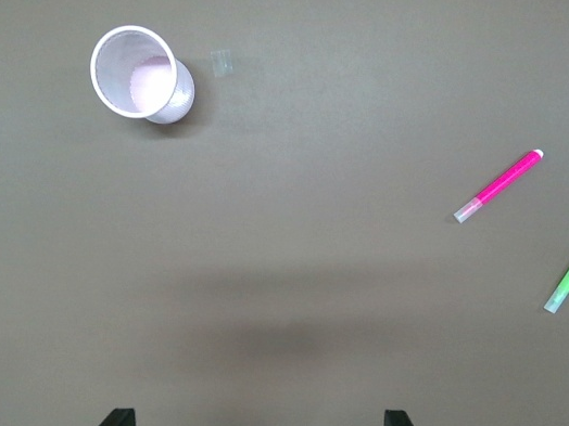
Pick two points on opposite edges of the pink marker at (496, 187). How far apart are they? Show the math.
Physical span ≈ 13.4 cm
Endpoints: (457, 220), (541, 151)
Apparent span = √((541 − 457)² + (220 − 151)²) = 109 px
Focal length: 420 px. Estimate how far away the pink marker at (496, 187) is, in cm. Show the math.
Depth = focal length × physical span ÷ apparent span = 420 × 13.4 ÷ 109 = 51.6 cm
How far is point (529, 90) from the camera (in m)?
0.520
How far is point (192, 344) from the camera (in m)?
0.601
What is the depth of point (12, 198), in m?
0.557
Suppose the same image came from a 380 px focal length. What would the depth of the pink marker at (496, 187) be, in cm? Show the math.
Depth = focal length × physical span ÷ apparent span = 380 × 13.4 ÷ 109 = 46.7 cm
